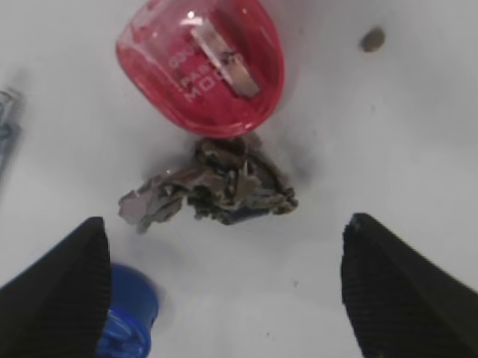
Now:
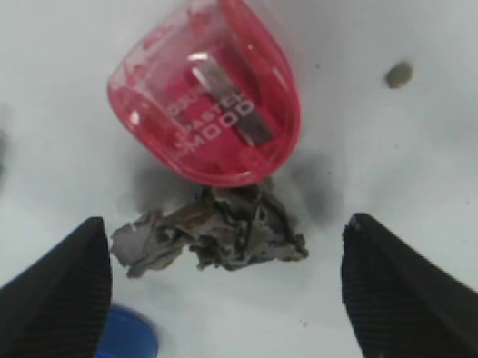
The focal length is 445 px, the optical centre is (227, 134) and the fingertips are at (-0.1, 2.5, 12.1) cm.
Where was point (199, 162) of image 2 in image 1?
[195, 113]
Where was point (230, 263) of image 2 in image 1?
[222, 208]
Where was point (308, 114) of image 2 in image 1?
[292, 76]
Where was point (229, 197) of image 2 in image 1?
[218, 152]
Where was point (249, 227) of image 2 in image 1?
[236, 176]
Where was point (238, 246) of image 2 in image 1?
[228, 193]
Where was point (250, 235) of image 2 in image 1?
[238, 183]
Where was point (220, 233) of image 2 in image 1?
[211, 182]
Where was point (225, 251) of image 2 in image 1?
[216, 197]
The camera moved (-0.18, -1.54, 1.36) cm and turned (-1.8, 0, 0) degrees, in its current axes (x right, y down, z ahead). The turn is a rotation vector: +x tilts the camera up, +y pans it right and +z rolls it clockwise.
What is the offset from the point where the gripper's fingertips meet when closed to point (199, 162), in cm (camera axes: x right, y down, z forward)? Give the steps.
Match in image 1: (195, 113)
Lens distortion: small
Corrected for the turn = (195, 113) rotated by (1.8, 0, 0) degrees = (195, 99)
Shift in y = 99 − 162 = -63 px
Pixels from centre = 99 − 134 = -35 px
Depth = (focal length × move down − pixels from centre × move ahead) / shift = (445 × (-1.54) − (-35) × 1.36) / (-63) = (-685.3 − (-47.6)) / (-63) = -637.7 / (-63) = 10.1 cm
Right of the camera = (x − centre x) × depth / focal length = (199 − 227) × 10.1 / 445 = -0.6 cm
Down from the camera = (y − centre y) × depth / focal length = (162 − 134) × 10.1 / 445 = 0.6 cm
Offset = (right, down, depth) − fingertips = (-0.6, 0.6, 10.1) − (-0.1, 2.5, 12.1) = (-0.5, -1.9, -2.0) cm
Between the fingers? no
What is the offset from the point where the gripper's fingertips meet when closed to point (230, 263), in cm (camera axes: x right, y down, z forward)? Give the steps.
Match in image 1: (222, 208)
Lens distortion: small
Corrected for the turn = (222, 208) rotated by (1.8, 0, 0) degrees = (222, 194)
Shift in y = 194 − 263 = -69 px
Pixels from centre = 194 − 134 = 60 px
Depth = (focal length × move down − pixels from centre × move ahead) / shift = (445 × (-1.54) − 60 × 1.36) / (-69) = (-685.3 − 81.6) / (-69) = -766.9 / (-69) = 11.1 cm
Right of the camera = (x − centre x) × depth / focal length = (230 − 227) × 11.1 / 445 = 0.1 cm
Down from the camera = (y − centre y) × depth / focal length = (263 − 134) × 11.1 / 445 = 3.2 cm
Offset = (right, down, depth) − fingertips = (0.1, 3.2, 11.1) − (-0.1, 2.5, 12.1) = (0.2, 0.7, -1.0) cm
Between the fingers? yes
